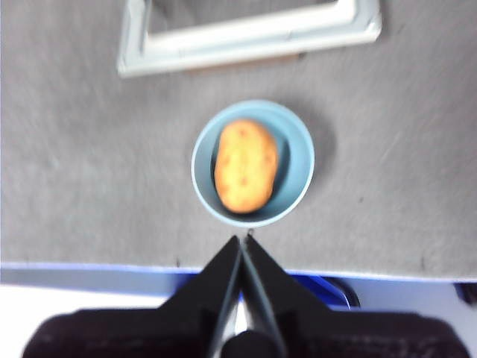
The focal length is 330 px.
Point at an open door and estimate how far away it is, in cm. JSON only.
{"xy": [253, 33], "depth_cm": 37.3}
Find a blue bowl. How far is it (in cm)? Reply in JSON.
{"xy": [294, 134], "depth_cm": 32.8}
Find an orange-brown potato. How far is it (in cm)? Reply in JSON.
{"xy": [245, 166], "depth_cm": 30.5}
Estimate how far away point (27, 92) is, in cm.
49.2
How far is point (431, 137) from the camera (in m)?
0.324
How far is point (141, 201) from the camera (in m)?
0.405
